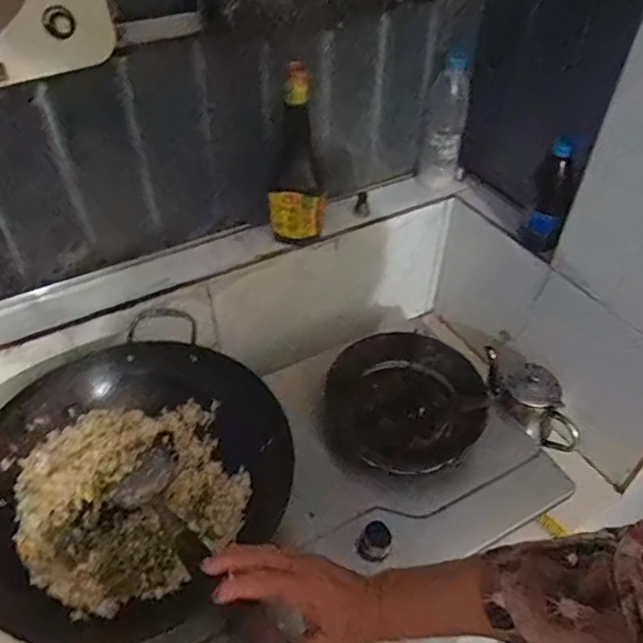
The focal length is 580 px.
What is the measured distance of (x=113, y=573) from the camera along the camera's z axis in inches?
25.92

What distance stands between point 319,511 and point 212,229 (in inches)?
17.27

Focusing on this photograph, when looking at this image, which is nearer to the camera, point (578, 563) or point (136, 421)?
point (578, 563)

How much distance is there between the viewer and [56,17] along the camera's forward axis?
1.933 feet

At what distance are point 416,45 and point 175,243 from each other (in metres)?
0.451

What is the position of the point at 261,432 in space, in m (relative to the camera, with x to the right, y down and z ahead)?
(-0.075, 0.141, 0.739)

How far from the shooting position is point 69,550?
2.234 ft

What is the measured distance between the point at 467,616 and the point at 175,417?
47.6 centimetres

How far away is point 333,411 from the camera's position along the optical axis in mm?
869

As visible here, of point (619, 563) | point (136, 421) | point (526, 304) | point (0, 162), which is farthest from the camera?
point (526, 304)

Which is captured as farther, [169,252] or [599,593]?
[169,252]

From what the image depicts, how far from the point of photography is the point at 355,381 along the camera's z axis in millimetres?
911

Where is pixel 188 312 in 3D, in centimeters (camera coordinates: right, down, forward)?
(-19.7, -1.3, 86.0)

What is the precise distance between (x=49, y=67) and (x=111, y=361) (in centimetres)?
36.1

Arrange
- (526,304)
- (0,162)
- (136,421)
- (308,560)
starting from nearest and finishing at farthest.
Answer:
(308,560) < (0,162) < (136,421) < (526,304)

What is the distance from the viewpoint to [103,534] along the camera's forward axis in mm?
703

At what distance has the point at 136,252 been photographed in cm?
84.7

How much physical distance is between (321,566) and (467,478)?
419 mm

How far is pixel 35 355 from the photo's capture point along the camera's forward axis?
2.591ft

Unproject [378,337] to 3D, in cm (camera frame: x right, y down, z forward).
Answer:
(9.4, 2.6, 95.7)

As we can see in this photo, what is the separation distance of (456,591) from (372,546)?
0.279m

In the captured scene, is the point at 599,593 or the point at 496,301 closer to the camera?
the point at 599,593

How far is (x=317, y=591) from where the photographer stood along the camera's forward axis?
1.583 feet
